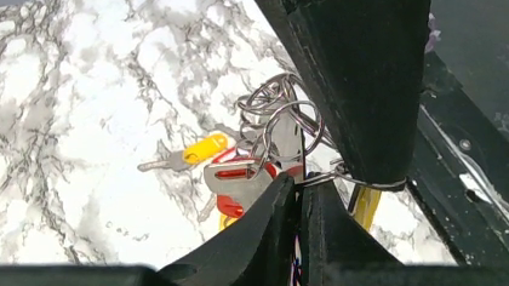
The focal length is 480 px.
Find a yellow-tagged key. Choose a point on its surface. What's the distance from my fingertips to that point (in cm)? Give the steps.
Where the fingertips would meet: pixel (301, 184), depth: about 14.9 cm
Yellow-tagged key: pixel (211, 146), depth: about 49.3 cm
Forward = object depth - fingertip depth = 49.3 - 14.9 = 34.4 cm
Right of the fingertips: about -11.0 cm
Down from the fingertips: about 0.3 cm
Straight-line distance = sqrt(forward^2 + right^2 + down^2) = sqrt(34.4^2 + (-11.0)^2 + 0.3^2) = 36.1 cm
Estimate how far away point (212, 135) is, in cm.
50.2
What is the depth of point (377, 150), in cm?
11.8
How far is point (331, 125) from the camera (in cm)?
11.7
